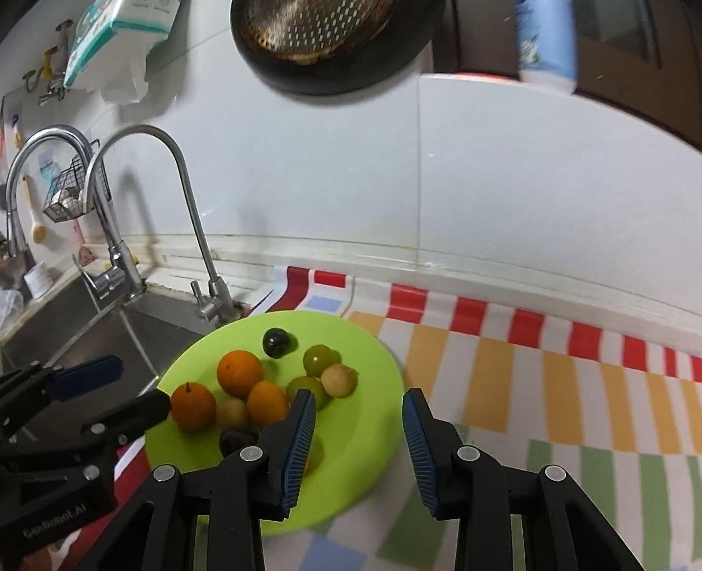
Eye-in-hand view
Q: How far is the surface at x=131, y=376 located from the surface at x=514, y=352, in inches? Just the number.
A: 17
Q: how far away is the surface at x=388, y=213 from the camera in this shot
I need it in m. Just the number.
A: 0.31
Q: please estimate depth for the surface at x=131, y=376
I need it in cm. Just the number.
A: 29
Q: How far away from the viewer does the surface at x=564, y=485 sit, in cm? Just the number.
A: 5
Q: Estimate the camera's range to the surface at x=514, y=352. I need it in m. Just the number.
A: 0.26
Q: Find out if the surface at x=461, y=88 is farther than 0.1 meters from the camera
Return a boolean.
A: True
